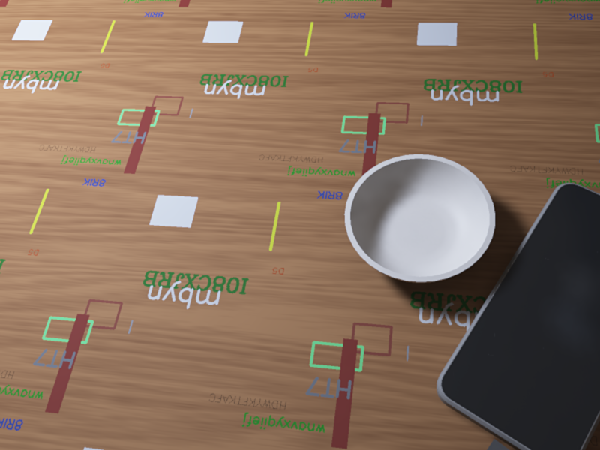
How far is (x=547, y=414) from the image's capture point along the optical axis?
308 mm

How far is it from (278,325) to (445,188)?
0.125 m

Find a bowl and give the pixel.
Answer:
[419,218]

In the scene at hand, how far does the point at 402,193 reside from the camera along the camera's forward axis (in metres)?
0.383

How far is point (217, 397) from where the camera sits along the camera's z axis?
13.41 inches

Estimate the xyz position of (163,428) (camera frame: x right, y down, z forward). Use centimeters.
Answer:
(-7.2, 10.6, 33.6)

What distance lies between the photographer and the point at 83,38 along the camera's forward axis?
19.47 inches

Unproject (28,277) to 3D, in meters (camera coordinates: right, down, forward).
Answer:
(-0.166, 0.032, 0.392)

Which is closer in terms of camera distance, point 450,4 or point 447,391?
point 447,391

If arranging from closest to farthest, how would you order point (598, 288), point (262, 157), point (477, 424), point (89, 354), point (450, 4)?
point (477, 424), point (598, 288), point (89, 354), point (262, 157), point (450, 4)

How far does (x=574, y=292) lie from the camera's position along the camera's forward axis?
33.7cm

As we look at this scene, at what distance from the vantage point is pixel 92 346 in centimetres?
36.4

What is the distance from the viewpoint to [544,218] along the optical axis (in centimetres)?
36.1

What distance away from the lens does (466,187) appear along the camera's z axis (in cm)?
36.8

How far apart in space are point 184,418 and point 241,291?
0.251 ft

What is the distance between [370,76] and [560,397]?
0.239m

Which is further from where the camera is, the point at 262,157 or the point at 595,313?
the point at 262,157

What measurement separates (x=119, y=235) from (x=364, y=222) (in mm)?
152
